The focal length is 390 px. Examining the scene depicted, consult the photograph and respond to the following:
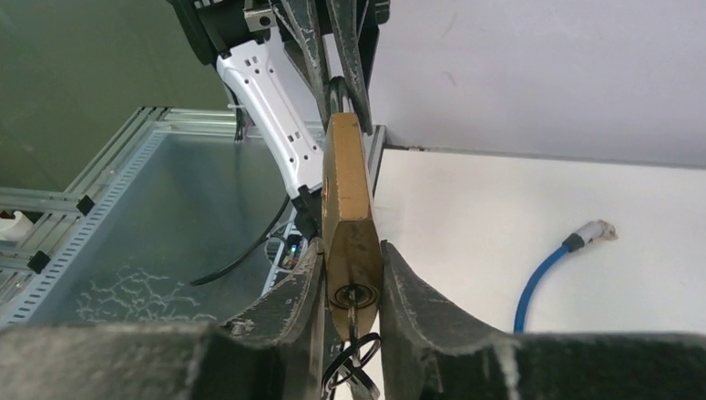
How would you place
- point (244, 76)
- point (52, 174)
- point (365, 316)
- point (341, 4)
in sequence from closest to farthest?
point (365, 316), point (341, 4), point (244, 76), point (52, 174)

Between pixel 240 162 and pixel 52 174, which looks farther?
pixel 52 174

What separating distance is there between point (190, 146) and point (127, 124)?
198 mm

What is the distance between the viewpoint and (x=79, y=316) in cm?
56.6

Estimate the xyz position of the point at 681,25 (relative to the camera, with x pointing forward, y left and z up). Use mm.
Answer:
(570, -484, 256)

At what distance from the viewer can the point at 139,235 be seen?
2.170 feet

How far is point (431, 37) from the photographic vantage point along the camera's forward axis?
65.6 cm

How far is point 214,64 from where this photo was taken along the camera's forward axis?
478 mm

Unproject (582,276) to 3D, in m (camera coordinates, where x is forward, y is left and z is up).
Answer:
(0.548, -0.326, -0.109)

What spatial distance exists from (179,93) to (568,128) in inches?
52.30

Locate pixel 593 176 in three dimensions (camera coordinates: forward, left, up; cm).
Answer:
(67.5, -41.9, 4.1)

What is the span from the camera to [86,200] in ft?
2.31

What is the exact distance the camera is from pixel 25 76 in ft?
4.24

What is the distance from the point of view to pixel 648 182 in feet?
2.15

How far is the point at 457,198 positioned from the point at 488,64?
23.5 cm

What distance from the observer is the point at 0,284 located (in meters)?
0.62

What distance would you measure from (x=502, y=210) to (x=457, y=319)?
0.61 meters

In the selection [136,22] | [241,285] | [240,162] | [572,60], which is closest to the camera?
[241,285]

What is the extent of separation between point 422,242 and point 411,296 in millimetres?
527

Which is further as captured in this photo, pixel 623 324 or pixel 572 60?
pixel 572 60

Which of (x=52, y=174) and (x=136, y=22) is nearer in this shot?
(x=136, y=22)

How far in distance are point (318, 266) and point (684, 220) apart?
27.99 inches

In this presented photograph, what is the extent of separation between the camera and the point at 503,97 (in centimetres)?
70.9
